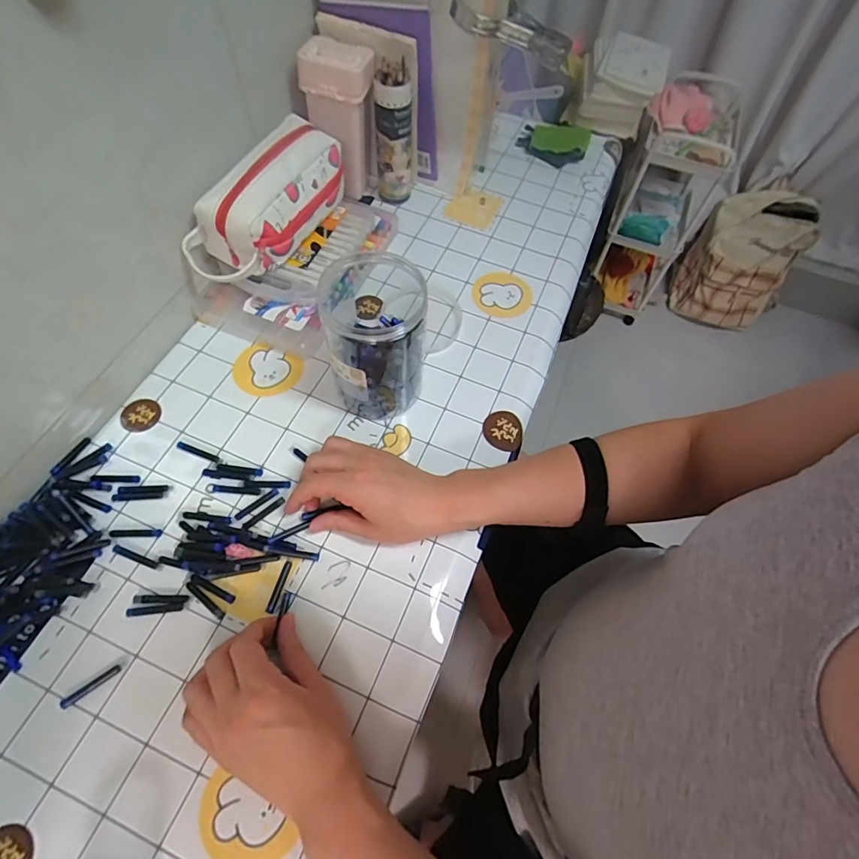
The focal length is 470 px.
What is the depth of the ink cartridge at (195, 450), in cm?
49.1
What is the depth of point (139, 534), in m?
0.449
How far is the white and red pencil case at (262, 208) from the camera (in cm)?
53.8
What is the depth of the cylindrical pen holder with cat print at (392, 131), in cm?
63.9
